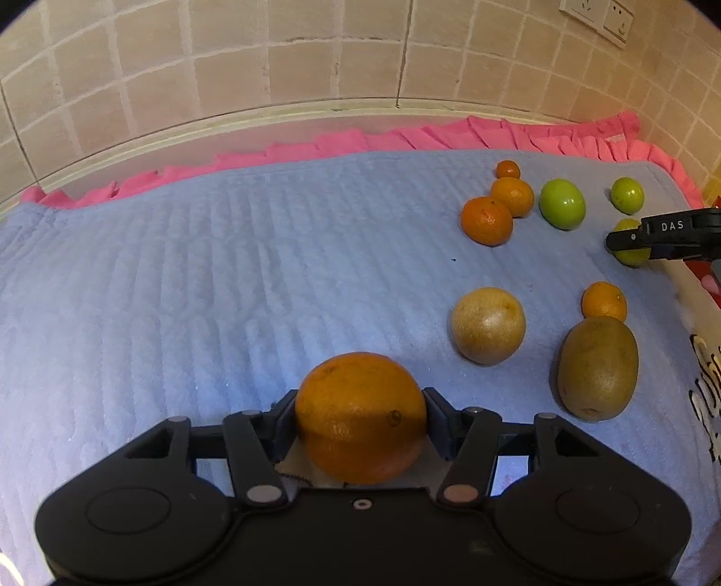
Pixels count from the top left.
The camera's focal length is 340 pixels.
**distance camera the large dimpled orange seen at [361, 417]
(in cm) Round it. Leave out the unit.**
11

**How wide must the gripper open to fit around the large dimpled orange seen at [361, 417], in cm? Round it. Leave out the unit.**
5

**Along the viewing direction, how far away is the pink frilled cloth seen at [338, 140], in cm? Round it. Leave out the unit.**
30

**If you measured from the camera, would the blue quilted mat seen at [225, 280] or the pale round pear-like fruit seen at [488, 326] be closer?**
pale round pear-like fruit

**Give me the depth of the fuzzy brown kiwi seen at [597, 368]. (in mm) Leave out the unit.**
151

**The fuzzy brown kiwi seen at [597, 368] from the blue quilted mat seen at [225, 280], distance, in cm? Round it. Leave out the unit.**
23

